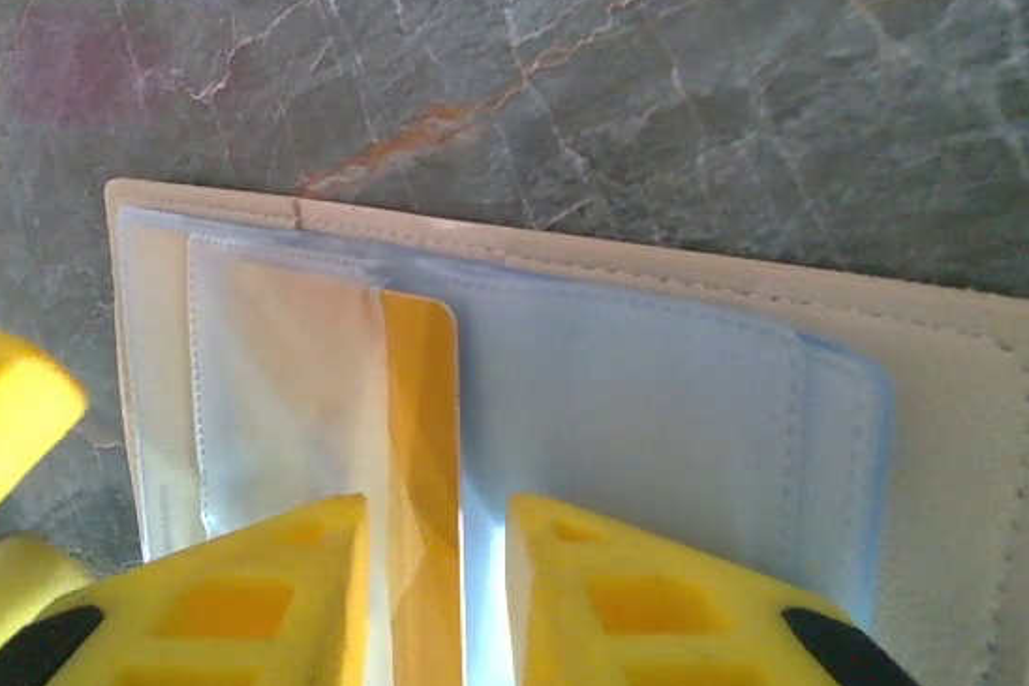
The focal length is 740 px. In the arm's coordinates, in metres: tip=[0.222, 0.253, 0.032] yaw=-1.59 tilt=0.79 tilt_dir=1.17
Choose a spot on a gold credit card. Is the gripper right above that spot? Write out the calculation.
Gold credit card: pixel (419, 429)
Spot straight below the gripper: (502, 492)
Offset right in the image ≈ -0.014 m
Offset up in the image ≈ 0.006 m
Image right, in the arm's axes = (cos(yaw), sin(yaw)) = (cos(-1.59), sin(-1.59)) = (-0.019, -1.000)
Image up, in the arm's axes = (-sin(yaw), cos(yaw)) = (1.000, -0.019)
Move = offset right × image right + offset up × image up = -0.014 × (-0.019, -1.000) + 0.006 × (1.000, -0.019) = (0.006, 0.014) m
New position = tip + move = (0.222, 0.253) + (0.006, 0.014) = (0.228, 0.267) m
Length of the move = √(0.006² + 0.014²) = 0.015 m
Lined up (within 0.02 m)? 0.015 < 0.02, so yes
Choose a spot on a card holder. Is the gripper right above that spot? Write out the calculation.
Card holder: pixel (954, 429)
Spot straight below the gripper: (502, 492)
Offset right in the image ≈ 0.050 m
Offset up in the image ≈ 0.023 m
Image right, in the arm's axes = (cos(yaw), sin(yaw)) = (cos(-1.59), sin(-1.59)) = (-0.019, -1.000)
Image up, in the arm's axes = (-sin(yaw), cos(yaw)) = (1.000, -0.019)
Move = offset right × image right + offset up × image up = 0.050 × (-0.019, -1.000) + 0.023 × (1.000, -0.019) = (0.022, -0.050) m
New position = tip + move = (0.222, 0.253) + (0.022, -0.050) = (0.244, 0.203) m
Length of the move = √(0.022² + (-0.050)²) = 0.055 m
Lined up (within 0.02 m)? 0.055 ≥ 0.02, so no
